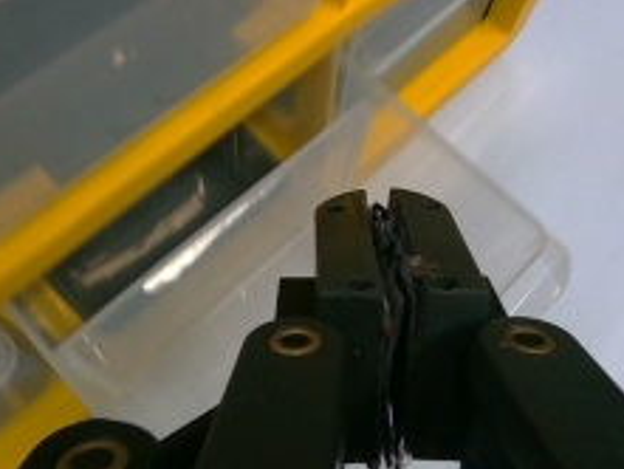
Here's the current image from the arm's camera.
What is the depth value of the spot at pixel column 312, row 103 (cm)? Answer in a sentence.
The range from the camera to the spot at pixel column 312, row 103 is 21.8 centimeters.

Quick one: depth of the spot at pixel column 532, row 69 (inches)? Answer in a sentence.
The depth of the spot at pixel column 532, row 69 is 12.5 inches.

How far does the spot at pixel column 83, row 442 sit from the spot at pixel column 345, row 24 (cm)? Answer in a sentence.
The direct distance between the spot at pixel column 345, row 24 and the spot at pixel column 83, row 442 works out to 14.6 centimeters.

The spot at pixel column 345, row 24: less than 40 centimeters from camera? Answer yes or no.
yes

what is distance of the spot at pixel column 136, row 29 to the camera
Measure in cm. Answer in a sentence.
The spot at pixel column 136, row 29 is at a depth of 12.8 centimeters.

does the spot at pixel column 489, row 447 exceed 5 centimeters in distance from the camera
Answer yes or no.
yes

